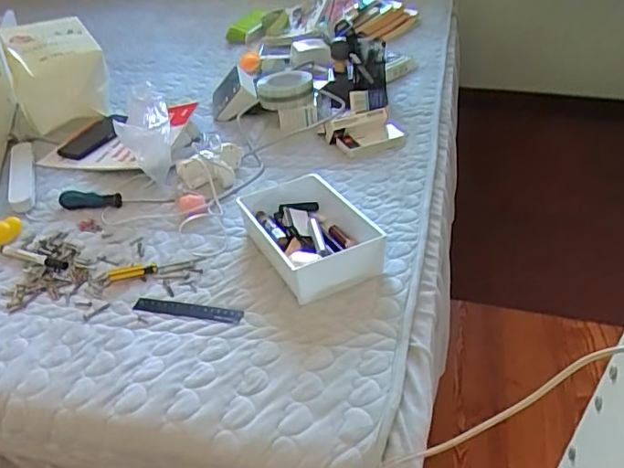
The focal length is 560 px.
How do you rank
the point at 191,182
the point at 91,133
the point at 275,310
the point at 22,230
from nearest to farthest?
the point at 275,310, the point at 22,230, the point at 191,182, the point at 91,133

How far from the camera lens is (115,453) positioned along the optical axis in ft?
2.04

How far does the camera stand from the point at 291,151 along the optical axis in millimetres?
1101

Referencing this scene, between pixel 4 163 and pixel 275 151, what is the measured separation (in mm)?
529

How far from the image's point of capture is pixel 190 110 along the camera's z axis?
1.11 m

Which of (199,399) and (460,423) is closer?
(199,399)

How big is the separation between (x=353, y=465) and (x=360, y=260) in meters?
0.28

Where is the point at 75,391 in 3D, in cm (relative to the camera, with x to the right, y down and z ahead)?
(-27.9, 18.6, 65.7)

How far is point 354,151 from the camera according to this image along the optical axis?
43.06 inches

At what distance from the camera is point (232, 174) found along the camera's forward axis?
40.15 inches

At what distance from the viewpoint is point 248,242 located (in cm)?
88.5

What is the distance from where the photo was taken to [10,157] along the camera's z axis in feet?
3.60

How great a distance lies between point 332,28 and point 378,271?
1.06 meters

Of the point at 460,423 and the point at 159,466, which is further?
the point at 460,423

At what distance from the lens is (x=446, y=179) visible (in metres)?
1.02

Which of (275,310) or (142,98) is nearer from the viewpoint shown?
(275,310)

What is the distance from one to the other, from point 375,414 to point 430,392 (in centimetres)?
8.5

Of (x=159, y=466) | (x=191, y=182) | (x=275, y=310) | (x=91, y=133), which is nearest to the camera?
(x=159, y=466)

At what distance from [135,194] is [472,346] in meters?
0.81

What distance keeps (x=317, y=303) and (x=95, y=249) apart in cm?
38.6

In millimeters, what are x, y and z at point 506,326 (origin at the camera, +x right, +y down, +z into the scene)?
(450, 214, 1289)

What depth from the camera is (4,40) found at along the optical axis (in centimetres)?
123.4

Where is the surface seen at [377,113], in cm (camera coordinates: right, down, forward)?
(13.3, -24.3, 112.9)
